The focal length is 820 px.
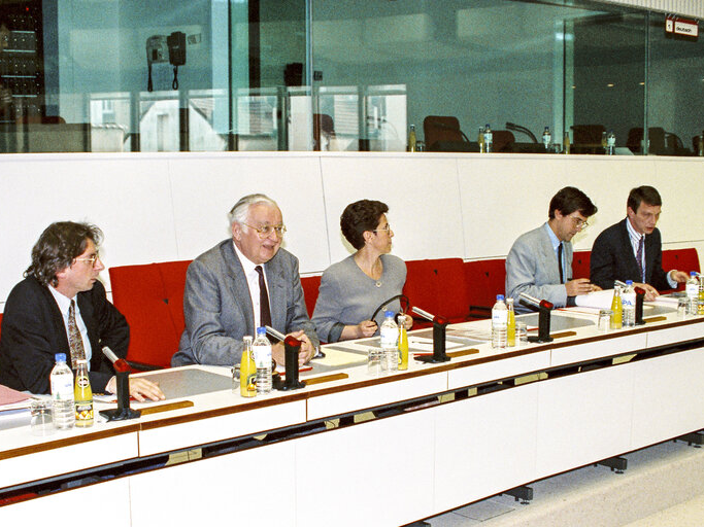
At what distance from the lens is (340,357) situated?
314 centimetres

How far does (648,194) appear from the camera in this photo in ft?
16.6

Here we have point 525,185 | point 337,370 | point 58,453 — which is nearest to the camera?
point 58,453

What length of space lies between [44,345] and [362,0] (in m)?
3.95

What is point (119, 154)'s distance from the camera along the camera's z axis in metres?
4.50

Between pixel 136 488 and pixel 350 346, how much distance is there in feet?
4.45

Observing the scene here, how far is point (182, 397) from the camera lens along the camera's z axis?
8.12 ft

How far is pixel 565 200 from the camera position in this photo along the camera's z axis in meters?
4.59

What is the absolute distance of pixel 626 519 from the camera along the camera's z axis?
149 inches

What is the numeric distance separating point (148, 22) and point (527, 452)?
319 centimetres

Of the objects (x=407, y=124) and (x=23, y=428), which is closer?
(x=23, y=428)

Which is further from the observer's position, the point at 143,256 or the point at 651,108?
the point at 651,108

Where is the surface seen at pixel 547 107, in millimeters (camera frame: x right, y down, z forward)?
(1681, -1341, 7081)

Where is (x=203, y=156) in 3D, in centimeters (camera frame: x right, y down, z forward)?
(-88, -63, 484)

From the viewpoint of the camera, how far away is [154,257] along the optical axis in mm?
4579

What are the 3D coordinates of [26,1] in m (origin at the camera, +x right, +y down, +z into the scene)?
(-1.70, -1.37, 4.27)

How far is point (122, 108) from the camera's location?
4653 millimetres

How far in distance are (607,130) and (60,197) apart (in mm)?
5046

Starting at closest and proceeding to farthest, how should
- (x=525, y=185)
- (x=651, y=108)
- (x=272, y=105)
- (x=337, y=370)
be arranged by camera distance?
(x=337, y=370) → (x=272, y=105) → (x=525, y=185) → (x=651, y=108)

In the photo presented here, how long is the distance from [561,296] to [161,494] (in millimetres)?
2877

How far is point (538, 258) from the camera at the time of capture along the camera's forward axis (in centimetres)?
463

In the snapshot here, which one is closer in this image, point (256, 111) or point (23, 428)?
point (23, 428)

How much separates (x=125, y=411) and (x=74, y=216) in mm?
2344
